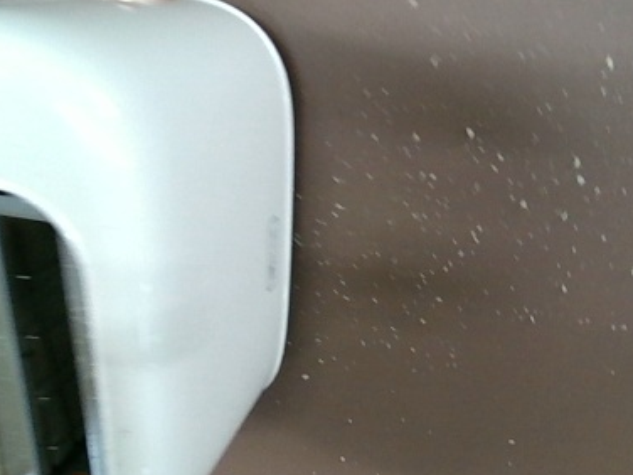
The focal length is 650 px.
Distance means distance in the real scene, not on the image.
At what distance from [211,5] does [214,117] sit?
8.8cm

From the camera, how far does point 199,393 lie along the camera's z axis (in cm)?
25.9

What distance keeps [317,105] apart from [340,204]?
5.4 centimetres

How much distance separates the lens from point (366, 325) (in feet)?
1.238

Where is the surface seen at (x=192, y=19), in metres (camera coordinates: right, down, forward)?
(-0.050, -0.089, 0.274)

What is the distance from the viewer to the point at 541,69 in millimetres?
306

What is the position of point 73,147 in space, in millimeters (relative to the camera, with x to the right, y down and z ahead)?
(-71, -26, 195)

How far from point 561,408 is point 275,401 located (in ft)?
0.572

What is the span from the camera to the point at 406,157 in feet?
1.104

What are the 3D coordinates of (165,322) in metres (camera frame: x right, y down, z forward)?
(-0.052, 0.029, 0.225)

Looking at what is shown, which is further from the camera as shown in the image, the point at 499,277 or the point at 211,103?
the point at 499,277

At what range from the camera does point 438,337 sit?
1.208 feet

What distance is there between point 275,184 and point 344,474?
21.1 centimetres

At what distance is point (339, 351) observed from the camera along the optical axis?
1.271ft

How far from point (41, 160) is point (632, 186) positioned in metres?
0.262

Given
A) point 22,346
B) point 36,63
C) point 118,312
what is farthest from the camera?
point 22,346

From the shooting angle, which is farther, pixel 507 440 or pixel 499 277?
pixel 507 440

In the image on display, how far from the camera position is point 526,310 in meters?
0.349

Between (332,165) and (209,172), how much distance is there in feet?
0.382

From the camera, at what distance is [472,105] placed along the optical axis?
31.9 centimetres

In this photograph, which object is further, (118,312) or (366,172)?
(366,172)

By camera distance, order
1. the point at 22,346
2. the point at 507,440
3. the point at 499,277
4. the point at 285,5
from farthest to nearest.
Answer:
the point at 507,440 > the point at 499,277 > the point at 285,5 > the point at 22,346

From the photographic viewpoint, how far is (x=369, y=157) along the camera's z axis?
1.120 ft
